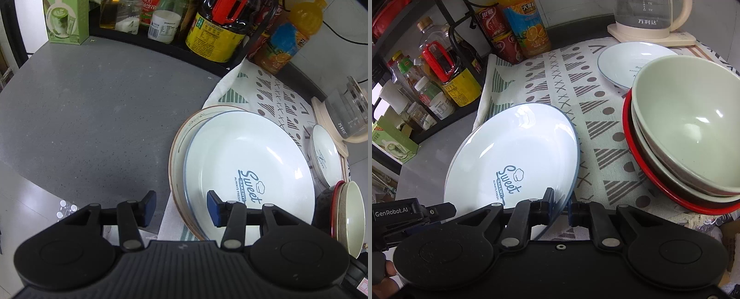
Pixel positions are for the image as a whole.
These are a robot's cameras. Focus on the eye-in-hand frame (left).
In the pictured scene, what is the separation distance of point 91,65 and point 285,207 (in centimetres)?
37.7

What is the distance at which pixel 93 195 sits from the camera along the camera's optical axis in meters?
0.18

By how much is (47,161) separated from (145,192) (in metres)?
0.14

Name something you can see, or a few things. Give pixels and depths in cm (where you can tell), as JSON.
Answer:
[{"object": "green carton", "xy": [66, 20]}, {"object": "juice bottle", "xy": [285, 38], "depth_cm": 28.1}, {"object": "grey countertop", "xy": [91, 110], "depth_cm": 21.1}, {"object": "larger brown-rimmed plate", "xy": [181, 147], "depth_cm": 18.5}, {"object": "small white plate", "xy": [324, 156], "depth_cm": 34.1}]

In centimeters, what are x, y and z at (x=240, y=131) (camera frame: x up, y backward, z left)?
(3.0, -22.3, -7.9)

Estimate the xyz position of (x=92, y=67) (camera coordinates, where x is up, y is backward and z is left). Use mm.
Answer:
(144, -235, 152)

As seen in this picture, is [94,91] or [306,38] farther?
[306,38]

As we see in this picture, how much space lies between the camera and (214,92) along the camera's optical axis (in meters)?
0.26

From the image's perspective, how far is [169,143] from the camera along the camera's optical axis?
0.749 ft

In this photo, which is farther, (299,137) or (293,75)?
(293,75)

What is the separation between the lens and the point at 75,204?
165 mm

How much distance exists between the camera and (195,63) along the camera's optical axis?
29.6 centimetres

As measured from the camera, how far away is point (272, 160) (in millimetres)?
227

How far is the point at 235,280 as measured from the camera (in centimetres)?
4.1

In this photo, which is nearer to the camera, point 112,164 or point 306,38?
point 112,164

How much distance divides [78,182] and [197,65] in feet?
0.93

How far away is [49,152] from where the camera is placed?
0.17 m

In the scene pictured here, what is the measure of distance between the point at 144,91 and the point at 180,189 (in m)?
0.16
